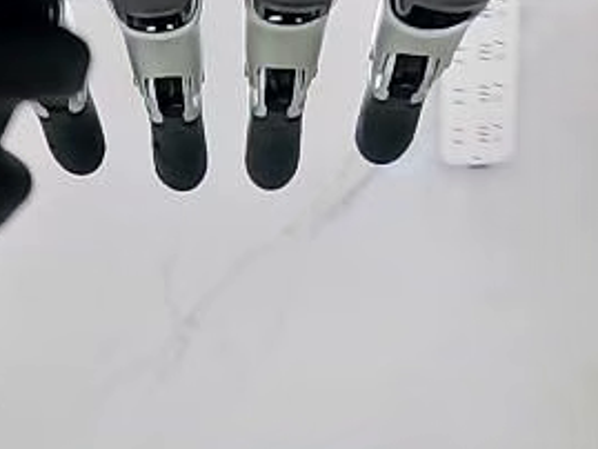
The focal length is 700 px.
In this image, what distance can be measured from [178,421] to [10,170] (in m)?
0.973

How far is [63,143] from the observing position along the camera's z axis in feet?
0.579

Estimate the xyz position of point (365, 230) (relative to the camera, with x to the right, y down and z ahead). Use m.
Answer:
(0.079, 0.009, 0.865)

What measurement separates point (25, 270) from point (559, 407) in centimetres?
74.4

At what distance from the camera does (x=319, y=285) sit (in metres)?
0.896

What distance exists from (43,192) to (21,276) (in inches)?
5.53

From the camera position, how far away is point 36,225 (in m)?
0.997

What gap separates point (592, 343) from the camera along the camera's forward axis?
821mm

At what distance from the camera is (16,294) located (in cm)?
102.6

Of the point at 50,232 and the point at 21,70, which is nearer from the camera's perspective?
the point at 21,70

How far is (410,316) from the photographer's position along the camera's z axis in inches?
34.33

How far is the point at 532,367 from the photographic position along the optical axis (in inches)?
33.31

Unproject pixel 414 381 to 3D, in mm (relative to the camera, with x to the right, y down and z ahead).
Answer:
(142, 197, 886)

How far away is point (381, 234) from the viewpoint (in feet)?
2.824

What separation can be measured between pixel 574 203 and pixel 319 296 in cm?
30.4

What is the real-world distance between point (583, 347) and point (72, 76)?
0.841 metres

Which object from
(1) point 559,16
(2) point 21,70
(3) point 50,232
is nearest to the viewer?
(2) point 21,70

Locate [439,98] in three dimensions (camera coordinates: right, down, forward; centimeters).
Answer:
(14.9, -13.4, 80.5)

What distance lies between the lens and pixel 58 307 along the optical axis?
3.309ft

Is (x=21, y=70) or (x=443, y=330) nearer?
(x=21, y=70)

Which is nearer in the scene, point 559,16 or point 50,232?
point 559,16

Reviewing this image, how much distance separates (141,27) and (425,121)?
2.351ft

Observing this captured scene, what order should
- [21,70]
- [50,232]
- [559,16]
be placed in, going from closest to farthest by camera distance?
[21,70] → [559,16] → [50,232]
